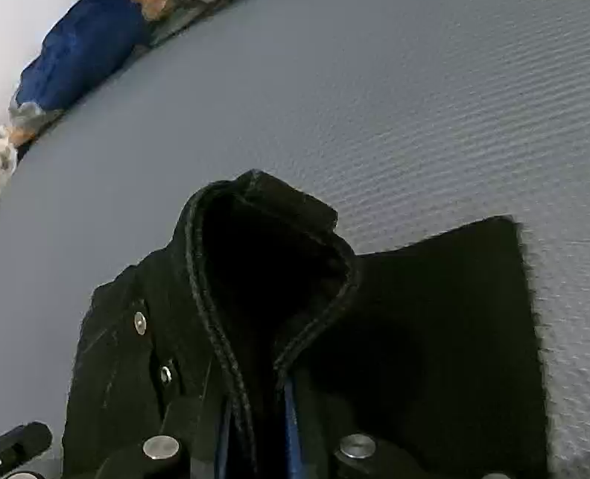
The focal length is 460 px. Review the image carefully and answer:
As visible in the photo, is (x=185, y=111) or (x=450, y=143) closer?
(x=450, y=143)

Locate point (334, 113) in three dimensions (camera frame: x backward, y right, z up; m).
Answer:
(-0.287, 0.026, 0.081)

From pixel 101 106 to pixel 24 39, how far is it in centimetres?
25.1

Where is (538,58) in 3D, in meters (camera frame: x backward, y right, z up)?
(-0.217, 0.138, 0.100)

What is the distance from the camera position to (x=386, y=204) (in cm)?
23.5

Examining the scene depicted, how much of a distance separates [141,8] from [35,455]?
1.540ft

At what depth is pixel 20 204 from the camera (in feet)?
1.895

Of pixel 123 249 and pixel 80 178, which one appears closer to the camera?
pixel 123 249

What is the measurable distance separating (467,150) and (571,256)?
0.079 metres

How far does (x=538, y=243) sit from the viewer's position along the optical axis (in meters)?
0.181

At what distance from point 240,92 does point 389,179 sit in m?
0.178

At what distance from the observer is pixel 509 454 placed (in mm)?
143

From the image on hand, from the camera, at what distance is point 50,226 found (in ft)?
1.545

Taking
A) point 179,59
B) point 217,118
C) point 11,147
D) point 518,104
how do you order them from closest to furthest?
1. point 518,104
2. point 217,118
3. point 179,59
4. point 11,147

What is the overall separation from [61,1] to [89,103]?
17.2cm

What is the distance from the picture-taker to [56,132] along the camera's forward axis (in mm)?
612

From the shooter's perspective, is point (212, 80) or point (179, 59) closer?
point (212, 80)

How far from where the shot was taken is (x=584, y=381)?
0.146m

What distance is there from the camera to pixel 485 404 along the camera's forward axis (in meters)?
0.155

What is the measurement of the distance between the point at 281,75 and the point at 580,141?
22.6 centimetres

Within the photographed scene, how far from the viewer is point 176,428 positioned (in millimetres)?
88

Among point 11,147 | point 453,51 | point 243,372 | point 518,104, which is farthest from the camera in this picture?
point 11,147

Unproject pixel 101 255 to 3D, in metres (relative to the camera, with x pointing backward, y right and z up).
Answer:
(-0.373, -0.167, -0.014)
